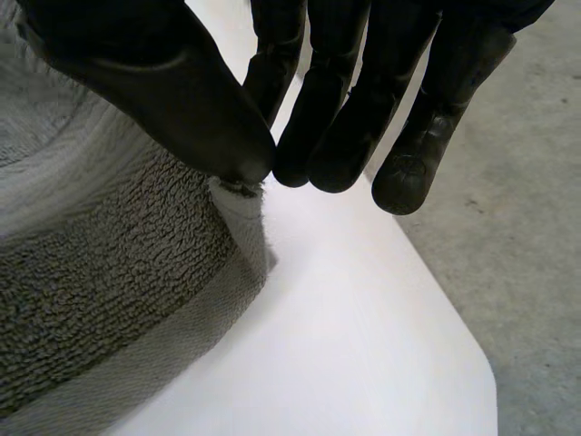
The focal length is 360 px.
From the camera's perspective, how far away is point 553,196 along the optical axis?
0.462 meters

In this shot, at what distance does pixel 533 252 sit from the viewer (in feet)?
1.596

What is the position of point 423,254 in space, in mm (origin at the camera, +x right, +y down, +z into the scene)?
(213, 62, 558)

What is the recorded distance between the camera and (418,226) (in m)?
0.554

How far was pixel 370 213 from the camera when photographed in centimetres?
50.6

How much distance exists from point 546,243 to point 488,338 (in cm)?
16.6

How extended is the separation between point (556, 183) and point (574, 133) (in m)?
0.064

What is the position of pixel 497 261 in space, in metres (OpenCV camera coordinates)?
(0.302, 0.066, 0.510)

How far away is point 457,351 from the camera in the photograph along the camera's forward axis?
18.78 inches

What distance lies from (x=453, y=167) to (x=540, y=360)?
30.5cm

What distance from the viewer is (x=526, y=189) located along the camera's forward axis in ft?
1.556

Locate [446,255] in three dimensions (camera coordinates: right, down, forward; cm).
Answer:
(24.2, 6.2, 54.3)

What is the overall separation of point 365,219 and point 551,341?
319mm

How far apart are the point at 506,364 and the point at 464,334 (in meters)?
0.086

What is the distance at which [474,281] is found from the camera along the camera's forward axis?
531 mm

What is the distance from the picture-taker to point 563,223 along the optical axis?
0.463m

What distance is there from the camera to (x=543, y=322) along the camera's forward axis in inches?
19.61

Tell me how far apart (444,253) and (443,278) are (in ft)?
0.130
